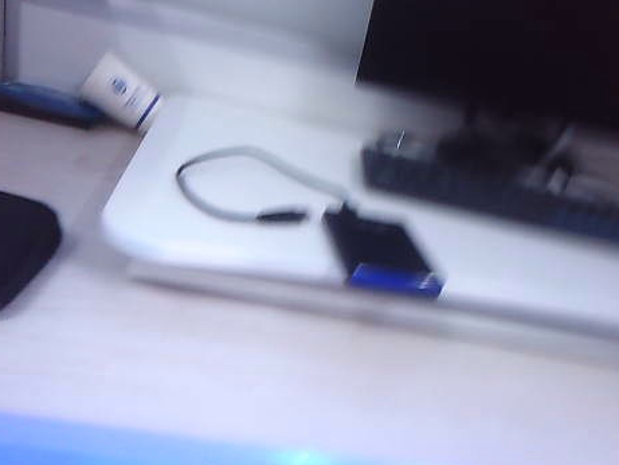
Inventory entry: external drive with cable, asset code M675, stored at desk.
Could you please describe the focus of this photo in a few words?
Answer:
Blurry, with motion blur.
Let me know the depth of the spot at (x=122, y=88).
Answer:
79.8 centimeters.
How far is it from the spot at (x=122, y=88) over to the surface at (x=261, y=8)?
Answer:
21.6 centimeters.
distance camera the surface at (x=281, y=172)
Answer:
65.7 centimeters.
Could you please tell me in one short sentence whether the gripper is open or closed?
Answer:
No gripper fingers can be clearly seen in this photo, so I can't tell whether it is open or closed.
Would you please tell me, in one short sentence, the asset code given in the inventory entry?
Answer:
The asset code is M675.
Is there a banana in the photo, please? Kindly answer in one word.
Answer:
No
